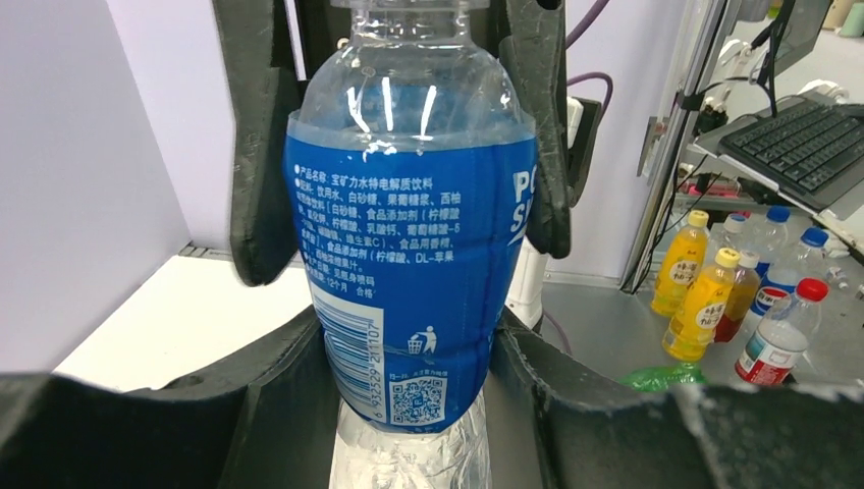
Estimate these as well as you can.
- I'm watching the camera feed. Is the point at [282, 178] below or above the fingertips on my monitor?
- The point at [282, 178] appears above the fingertips in the picture.
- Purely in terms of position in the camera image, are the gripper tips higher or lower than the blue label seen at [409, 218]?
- The gripper tips are lower in the camera image.
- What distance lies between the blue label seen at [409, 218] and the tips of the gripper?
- Looks like 7.2 cm.
